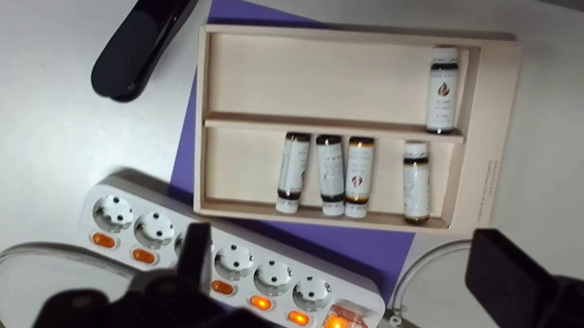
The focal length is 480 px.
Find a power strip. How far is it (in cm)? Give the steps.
Pixel: (310, 296)
Edges: (85, 205), (377, 324)
Size in pixels = sqrt((377 - 85)**2 + (324 - 205)**2) = 315 px
Physical size ~ 31.4 cm
Distance from the camera = focal length * physical size / size in pixels = 480 * 31.4 / 315 = 47.8 cm
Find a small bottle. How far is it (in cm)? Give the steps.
Pixel: (444, 55)
Edges: (439, 133), (446, 47)
Size in pixels = sqrt((446 - 439)**2 + (133 - 47)**2) = 86 px
Physical size ~ 7.7 cm
Distance from the camera = focal length * physical size / size in pixels = 480 * 7.7 / 86 = 43.0 cm
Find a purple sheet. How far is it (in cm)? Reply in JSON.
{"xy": [368, 250], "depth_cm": 50.2}
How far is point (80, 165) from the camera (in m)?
0.491
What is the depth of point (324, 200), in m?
0.470
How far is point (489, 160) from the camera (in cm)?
44.8
